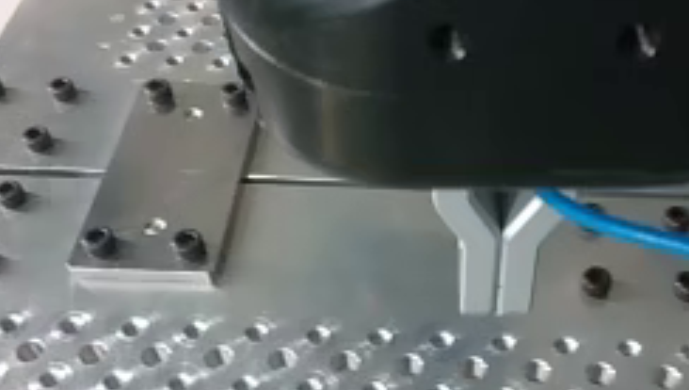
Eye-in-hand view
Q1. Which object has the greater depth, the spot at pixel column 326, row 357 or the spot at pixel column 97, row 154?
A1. the spot at pixel column 97, row 154

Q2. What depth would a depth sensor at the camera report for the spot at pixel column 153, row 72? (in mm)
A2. around 380mm

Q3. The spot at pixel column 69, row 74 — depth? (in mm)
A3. around 382mm

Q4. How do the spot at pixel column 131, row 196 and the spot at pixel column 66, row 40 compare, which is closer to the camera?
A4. the spot at pixel column 131, row 196

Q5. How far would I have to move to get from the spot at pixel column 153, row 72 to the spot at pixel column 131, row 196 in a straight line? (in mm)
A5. around 79mm

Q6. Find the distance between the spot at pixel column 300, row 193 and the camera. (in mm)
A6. around 322mm

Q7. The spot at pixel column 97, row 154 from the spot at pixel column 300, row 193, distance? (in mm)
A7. around 83mm

